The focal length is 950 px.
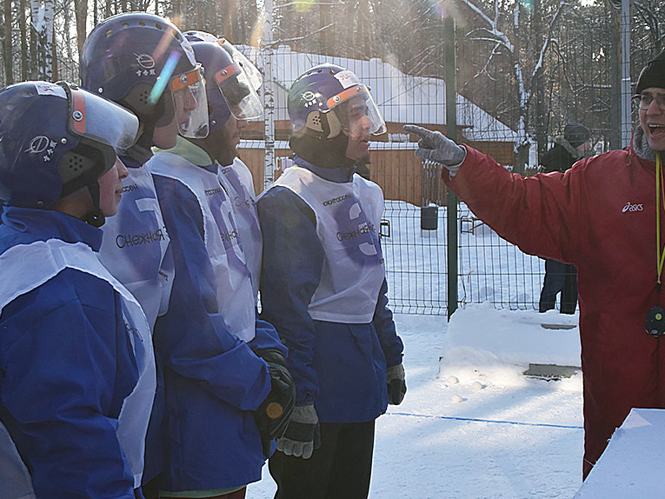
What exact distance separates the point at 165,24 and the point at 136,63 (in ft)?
0.57

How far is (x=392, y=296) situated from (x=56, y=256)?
29.6ft

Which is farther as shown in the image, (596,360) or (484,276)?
(484,276)

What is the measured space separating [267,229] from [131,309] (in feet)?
4.44

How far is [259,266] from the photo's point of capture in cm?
316

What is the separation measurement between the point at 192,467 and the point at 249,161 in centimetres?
2103

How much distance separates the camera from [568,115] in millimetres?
29201

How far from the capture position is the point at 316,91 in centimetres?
327

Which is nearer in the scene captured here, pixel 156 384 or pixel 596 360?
pixel 156 384

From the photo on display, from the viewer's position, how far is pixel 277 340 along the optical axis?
9.02 feet

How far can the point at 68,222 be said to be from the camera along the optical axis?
186 centimetres

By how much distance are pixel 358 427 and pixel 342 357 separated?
0.86ft

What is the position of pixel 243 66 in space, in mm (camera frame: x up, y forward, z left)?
(616, 3266, 301)

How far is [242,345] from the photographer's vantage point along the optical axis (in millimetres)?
2441

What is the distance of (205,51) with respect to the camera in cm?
311

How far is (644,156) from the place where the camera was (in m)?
3.21

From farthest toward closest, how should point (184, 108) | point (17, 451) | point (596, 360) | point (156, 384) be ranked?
point (596, 360) → point (184, 108) → point (156, 384) → point (17, 451)

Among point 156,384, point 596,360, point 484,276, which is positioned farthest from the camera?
point 484,276

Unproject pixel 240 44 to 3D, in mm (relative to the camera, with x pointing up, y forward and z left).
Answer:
(6620, 31424, 3007)

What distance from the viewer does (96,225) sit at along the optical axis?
6.48 ft

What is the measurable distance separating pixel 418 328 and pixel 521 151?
15.5 m

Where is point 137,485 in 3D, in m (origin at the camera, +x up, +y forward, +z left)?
(-0.50, 1.98, 0.41)
